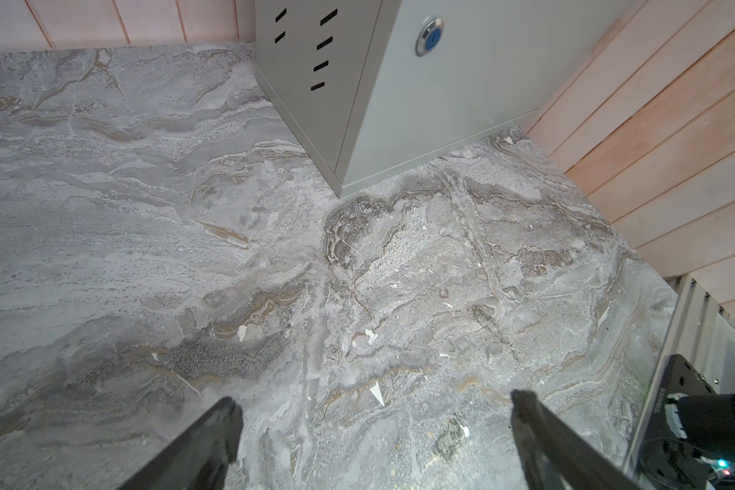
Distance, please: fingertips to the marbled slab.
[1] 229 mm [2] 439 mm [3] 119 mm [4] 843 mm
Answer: [1]
